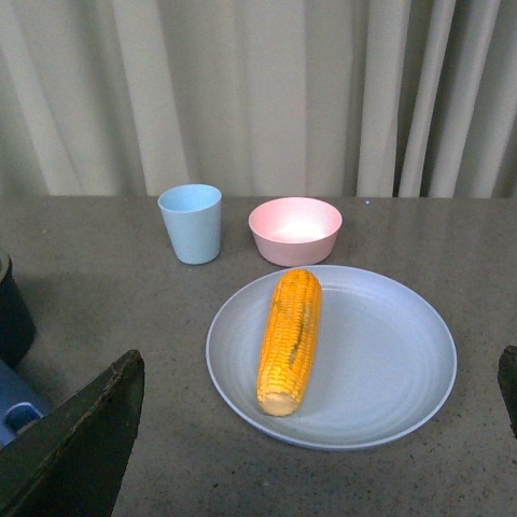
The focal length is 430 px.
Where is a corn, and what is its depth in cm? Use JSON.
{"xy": [290, 339], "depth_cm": 36.6}
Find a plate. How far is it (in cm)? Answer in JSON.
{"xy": [383, 376], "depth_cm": 38.9}
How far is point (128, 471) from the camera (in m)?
0.320
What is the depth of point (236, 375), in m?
0.386
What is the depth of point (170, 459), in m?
0.328
